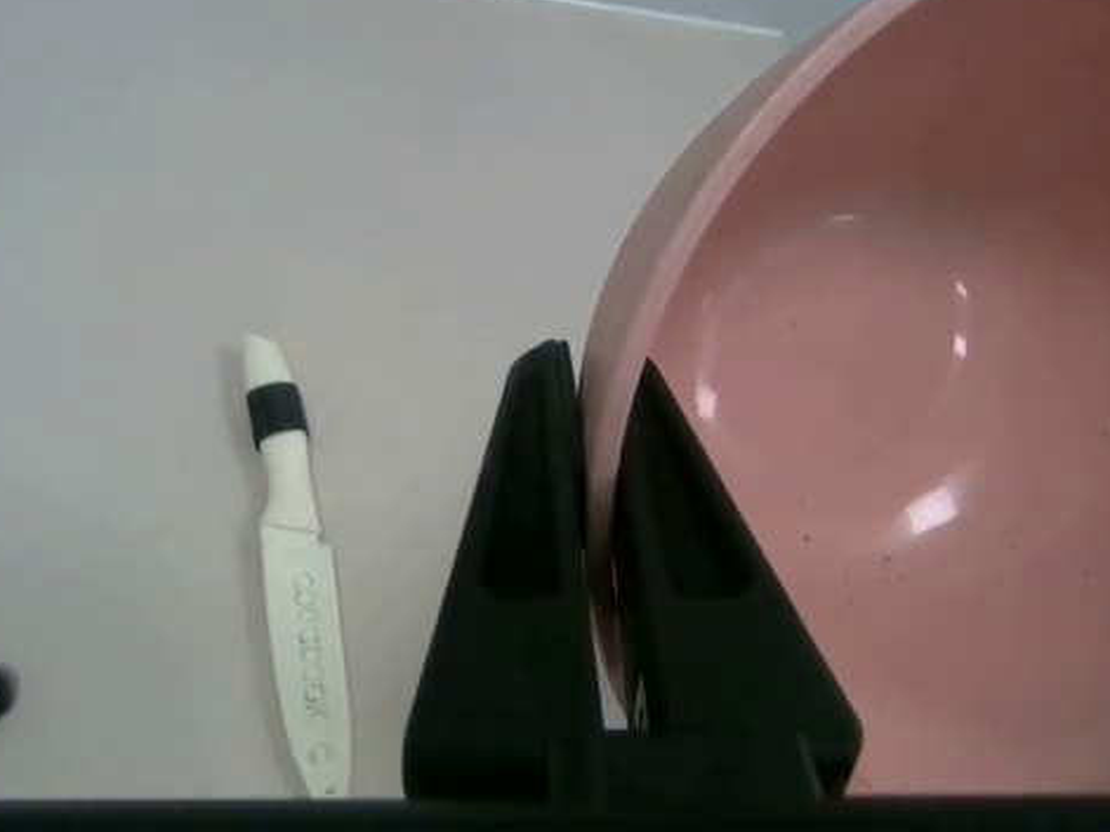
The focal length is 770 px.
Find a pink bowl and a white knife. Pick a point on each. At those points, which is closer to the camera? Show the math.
Pink bowl: at (957, 387), depth ≈ 15.7 cm
White knife: at (291, 583), depth ≈ 28.8 cm
Depths: 15.7 < 28.8
Closer: pink bowl
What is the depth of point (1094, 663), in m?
0.142
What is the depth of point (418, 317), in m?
0.409
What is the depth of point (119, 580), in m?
0.274
